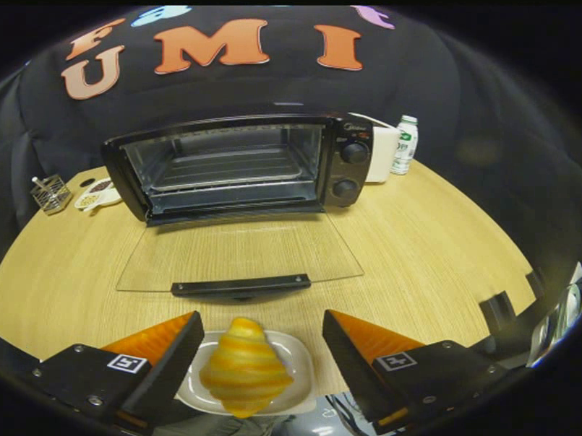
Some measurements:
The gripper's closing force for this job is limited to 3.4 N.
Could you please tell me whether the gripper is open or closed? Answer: Open
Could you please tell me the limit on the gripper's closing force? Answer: 3.4 N
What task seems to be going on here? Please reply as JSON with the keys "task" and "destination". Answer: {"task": "putting a croissant into an oven", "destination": "toaster oven"}
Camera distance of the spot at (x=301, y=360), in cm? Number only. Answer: 20
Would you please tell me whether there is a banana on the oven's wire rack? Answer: No, the oven's wire rack is empty.
